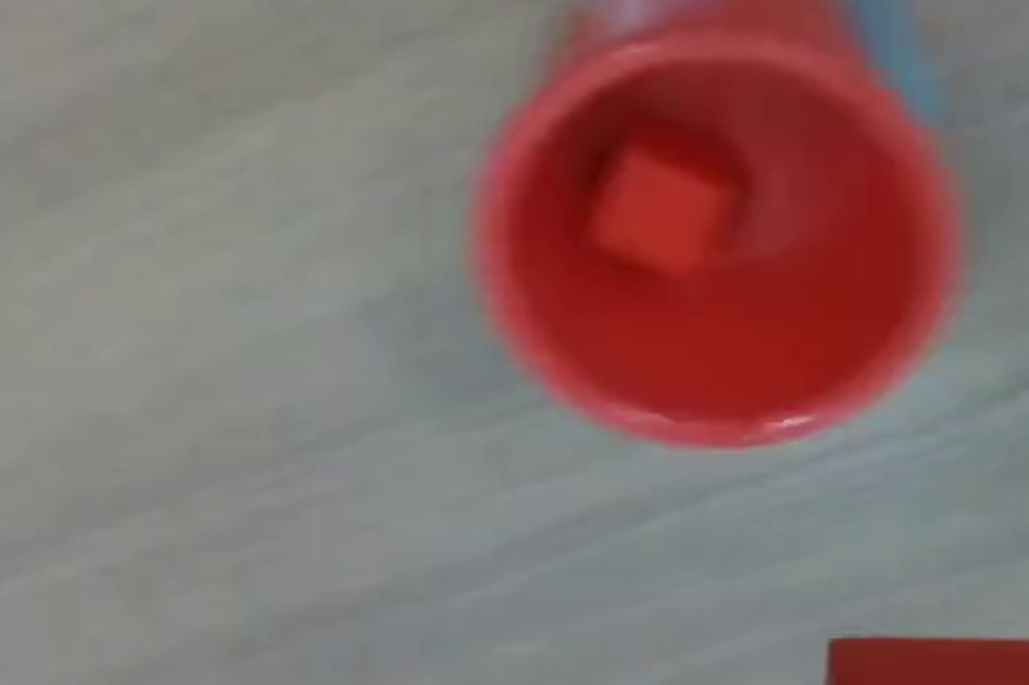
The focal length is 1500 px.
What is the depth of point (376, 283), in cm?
38.6
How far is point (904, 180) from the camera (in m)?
0.284
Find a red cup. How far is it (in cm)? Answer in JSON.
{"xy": [718, 246], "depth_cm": 36.5}
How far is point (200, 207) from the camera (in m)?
0.376
